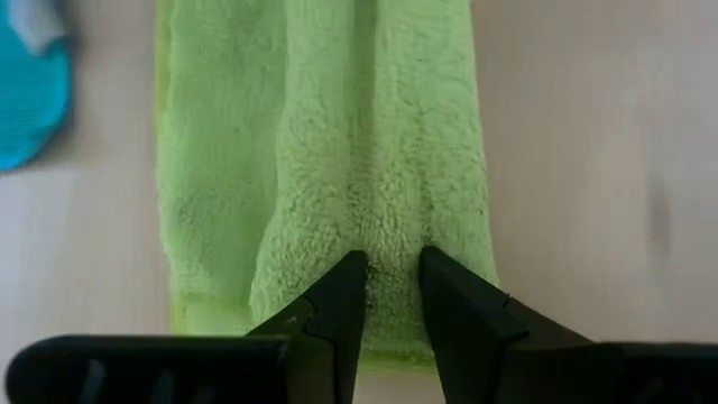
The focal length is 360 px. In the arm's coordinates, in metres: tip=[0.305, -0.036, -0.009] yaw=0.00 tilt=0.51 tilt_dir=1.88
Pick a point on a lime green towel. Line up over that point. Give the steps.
Lime green towel: at (392, 253)
Where the gripper would land: (395, 269)
Error right in the image ≈ 0.000 m
Error up in the image ≈ 0.005 m
Image right, in the arm's axes = (cos(yaw), sin(yaw)) = (cos(0.00), sin(0.00)) = (1.000, 0.000)
Image up, in the arm's axes = (-sin(yaw), cos(yaw)) = (0.000, 1.000)
Move = error right × image right + error up × image up = 0.000 × (1.000, 0.000) + 0.005 × (0.000, 1.000) = (0.000, 0.005) m
Target = tip + move = (0.305, -0.036) + (0.000, 0.005) = (0.305, -0.031) m
Distance to move = √(0.000² + 0.005²) = 0.005 m
Lined up already (within 0.02 m)? 0.005 < 0.02, so yes
